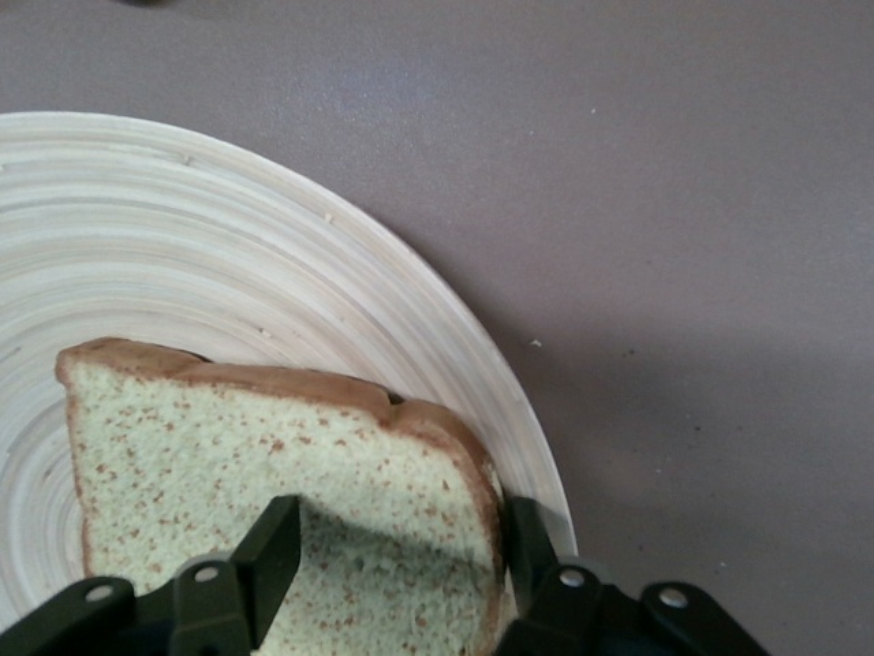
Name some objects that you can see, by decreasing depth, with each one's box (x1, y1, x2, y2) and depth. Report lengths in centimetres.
1. bread slice: [56, 339, 504, 656]; 15.9 cm
2. round wooden plate: [0, 113, 575, 629]; 15.6 cm

